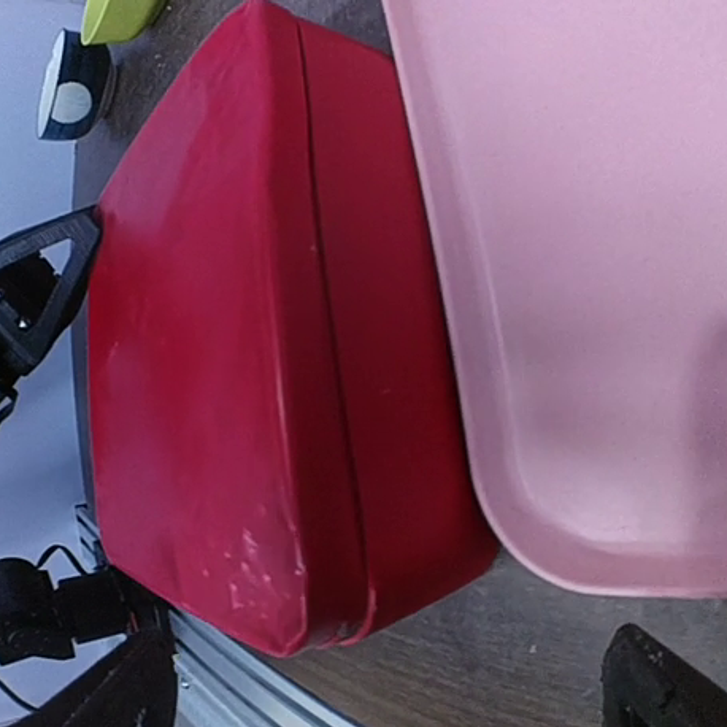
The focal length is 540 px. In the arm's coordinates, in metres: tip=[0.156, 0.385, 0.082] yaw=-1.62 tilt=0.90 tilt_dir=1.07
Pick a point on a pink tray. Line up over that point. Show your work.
Pink tray: pixel (650, 173)
Where the gripper would land: (542, 577)
Gap right in the picture ≈ 0.023 m
Gap up in the picture ≈ 0.100 m
Picture right, in the arm's axes = (cos(yaw), sin(yaw)) = (cos(-1.62), sin(-1.62)) = (-0.049, -0.999)
Picture up, in the arm's axes = (-sin(yaw), cos(yaw)) = (0.999, -0.049)
Move = gap right × picture right + gap up × picture up = 0.023 × (-0.049, -0.999) + 0.100 × (0.999, -0.049) = (0.099, -0.028) m
Target = tip + move = (0.156, 0.385) + (0.099, -0.028) = (0.255, 0.357) m
Distance to move = √(0.099² + (-0.028)²) = 0.103 m
Lined up before moving (within 0.02 m)? 0.103 ≥ 0.02, so no
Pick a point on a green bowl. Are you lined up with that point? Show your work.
Green bowl: pixel (124, 24)
Where the gripper would land: (542, 577)
Gap right in the picture ≈ -0.312 m
Gap up in the picture ≈ 0.315 m
Picture right, in the arm's axes = (cos(yaw), sin(yaw)) = (cos(-1.62), sin(-1.62)) = (-0.049, -0.999)
Picture up, in the arm's axes = (-sin(yaw), cos(yaw)) = (0.999, -0.049)
Move = gap right × picture right + gap up × picture up = -0.312 × (-0.049, -0.999) + 0.315 × (0.999, -0.049) = (0.330, 0.296) m
Target = tip + move = (0.156, 0.385) + (0.330, 0.296) = (0.486, 0.681) m
Distance to move = √(0.330² + 0.296²) = 0.443 m
Lined up (within 0.02 m)? 0.443 ≥ 0.02, so no
